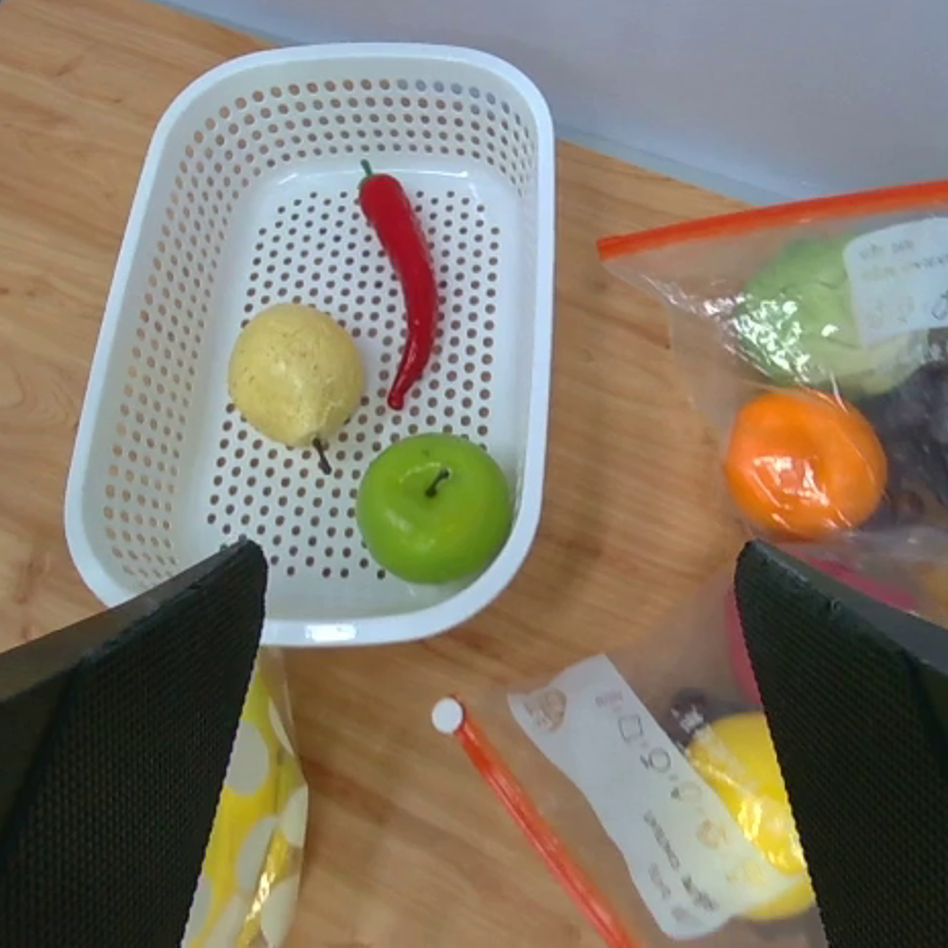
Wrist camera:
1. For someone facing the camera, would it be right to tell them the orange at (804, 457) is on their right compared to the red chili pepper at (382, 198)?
no
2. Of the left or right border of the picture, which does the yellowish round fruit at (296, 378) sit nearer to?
left
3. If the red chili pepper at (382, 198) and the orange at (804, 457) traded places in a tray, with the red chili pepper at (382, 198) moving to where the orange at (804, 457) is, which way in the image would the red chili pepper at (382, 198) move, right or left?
right
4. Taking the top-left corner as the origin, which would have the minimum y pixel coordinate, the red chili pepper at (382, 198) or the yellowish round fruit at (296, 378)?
the red chili pepper
